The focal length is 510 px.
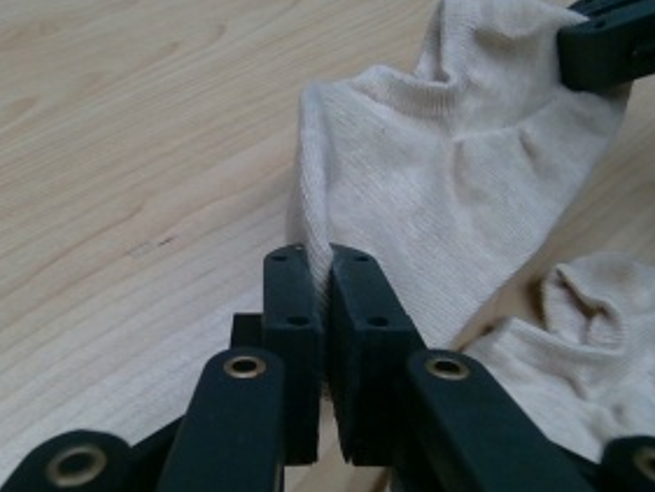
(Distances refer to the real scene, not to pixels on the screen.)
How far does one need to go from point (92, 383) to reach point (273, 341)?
0.098 m

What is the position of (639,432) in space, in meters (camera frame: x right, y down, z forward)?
(0.095, 0.058, 0.166)

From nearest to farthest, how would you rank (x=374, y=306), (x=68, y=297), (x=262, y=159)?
(x=374, y=306)
(x=68, y=297)
(x=262, y=159)

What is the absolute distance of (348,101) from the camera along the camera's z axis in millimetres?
164

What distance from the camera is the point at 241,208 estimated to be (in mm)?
204

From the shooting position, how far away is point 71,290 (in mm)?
167

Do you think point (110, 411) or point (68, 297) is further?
point (68, 297)

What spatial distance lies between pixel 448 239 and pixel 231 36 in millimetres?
204

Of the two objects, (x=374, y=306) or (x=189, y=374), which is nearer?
(x=374, y=306)

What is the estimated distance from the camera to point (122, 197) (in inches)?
7.82

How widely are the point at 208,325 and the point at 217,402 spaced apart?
0.108 meters

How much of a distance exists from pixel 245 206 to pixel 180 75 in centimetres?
9.9

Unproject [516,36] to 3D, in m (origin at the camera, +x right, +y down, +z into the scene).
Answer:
(0.060, -0.068, 0.174)

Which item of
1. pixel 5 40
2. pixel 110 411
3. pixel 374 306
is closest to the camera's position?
pixel 374 306

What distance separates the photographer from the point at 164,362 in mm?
156

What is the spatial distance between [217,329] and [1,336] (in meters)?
0.071

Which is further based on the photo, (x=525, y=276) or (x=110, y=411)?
(x=525, y=276)

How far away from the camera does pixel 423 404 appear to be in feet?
0.217

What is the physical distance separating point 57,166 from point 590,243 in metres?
0.224

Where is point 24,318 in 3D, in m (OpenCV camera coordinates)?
(-0.101, 0.024, 0.157)

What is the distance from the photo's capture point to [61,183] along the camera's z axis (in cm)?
19.9

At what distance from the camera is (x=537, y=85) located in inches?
7.07

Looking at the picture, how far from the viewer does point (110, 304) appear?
166 mm
